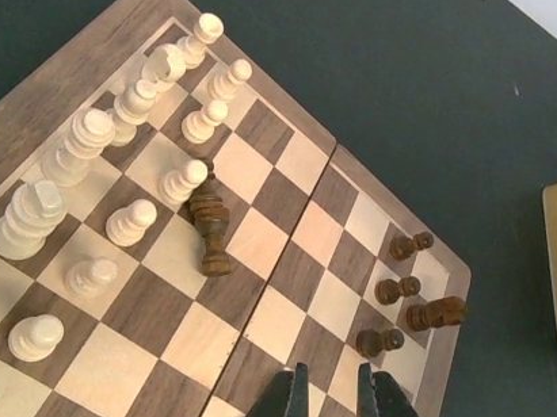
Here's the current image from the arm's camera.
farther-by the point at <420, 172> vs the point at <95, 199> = 0.180 m
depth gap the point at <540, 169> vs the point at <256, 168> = 0.251 m
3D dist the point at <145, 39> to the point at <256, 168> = 0.087 m
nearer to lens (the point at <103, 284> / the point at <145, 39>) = the point at <103, 284>
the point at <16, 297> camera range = 0.212 m
